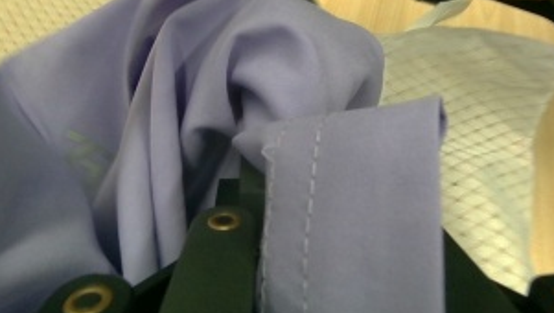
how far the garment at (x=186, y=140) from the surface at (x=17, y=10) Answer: 185 millimeters
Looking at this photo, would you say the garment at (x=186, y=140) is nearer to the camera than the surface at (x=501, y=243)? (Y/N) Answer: Y
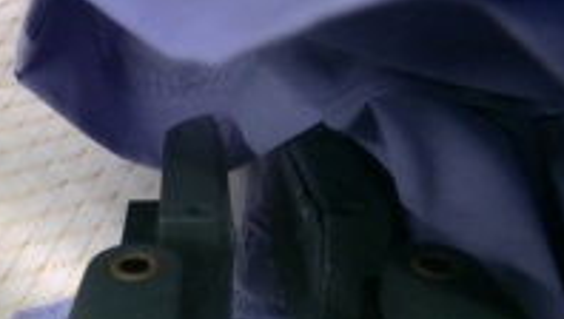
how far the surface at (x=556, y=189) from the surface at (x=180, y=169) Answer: 53 millimeters
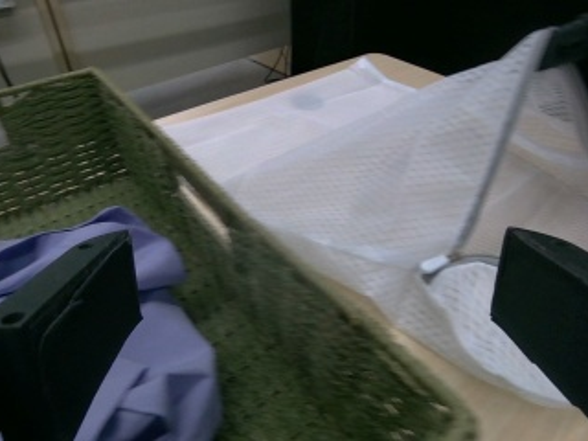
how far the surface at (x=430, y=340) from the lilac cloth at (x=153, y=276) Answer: 197 millimeters
